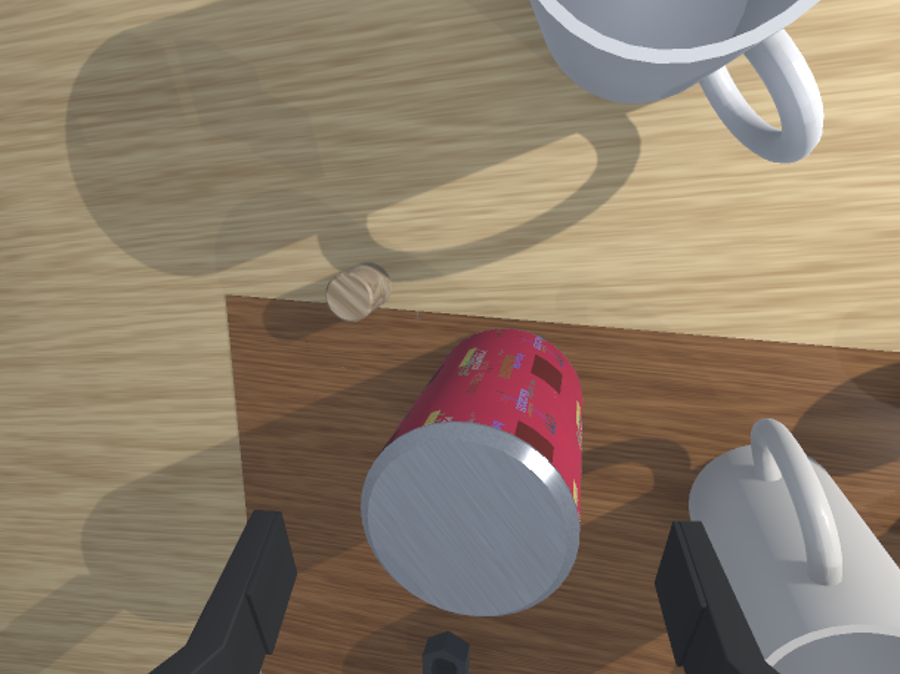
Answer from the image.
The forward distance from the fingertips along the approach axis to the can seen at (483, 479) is 4.1cm.
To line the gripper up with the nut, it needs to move 1.7cm left.
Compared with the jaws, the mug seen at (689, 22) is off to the right.
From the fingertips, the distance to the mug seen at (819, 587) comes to 12.8cm.
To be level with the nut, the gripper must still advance 9.1cm.
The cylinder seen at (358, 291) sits 15.2cm from the gripper's fingertips.
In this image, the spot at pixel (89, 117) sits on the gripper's left.
